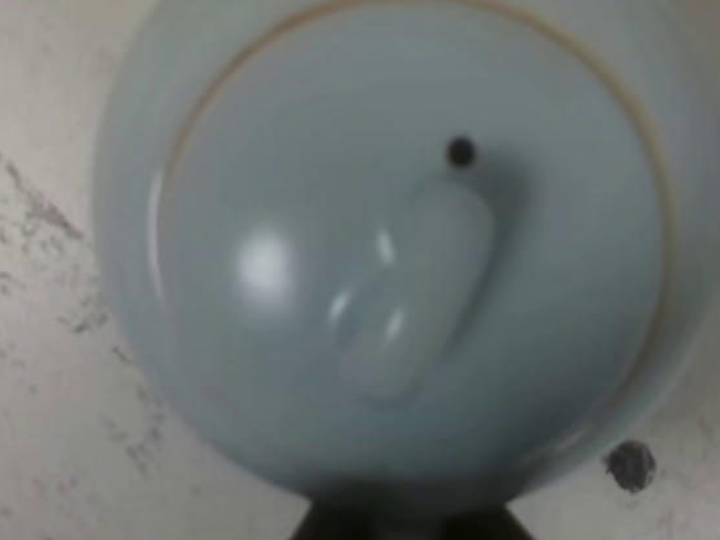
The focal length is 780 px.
distance from camera to the point at (97, 506) (inches)? Just the number. 6.5
distance from camera to the point at (22, 525) (inches)? Just the number. 6.6
distance from camera to the point at (214, 476) (inches)? Just the number. 6.4
distance from camera to the point at (710, 343) (inches)? Just the number. 5.9
distance from camera to the point at (706, 485) (inches)? Just the number. 6.2
distance from camera to the point at (68, 119) (inches)? Just the number. 5.6
